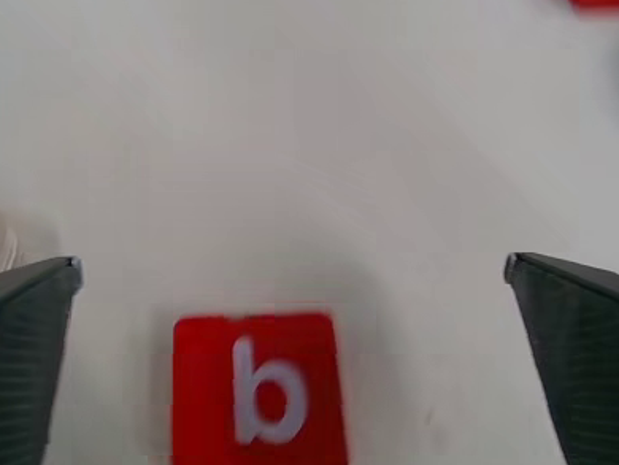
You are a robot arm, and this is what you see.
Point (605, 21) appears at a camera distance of 18.2 centimeters.
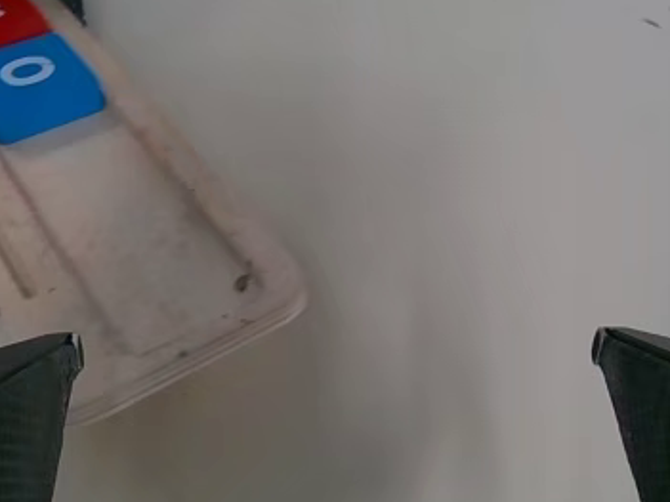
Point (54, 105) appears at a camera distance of 20.6 centimeters.
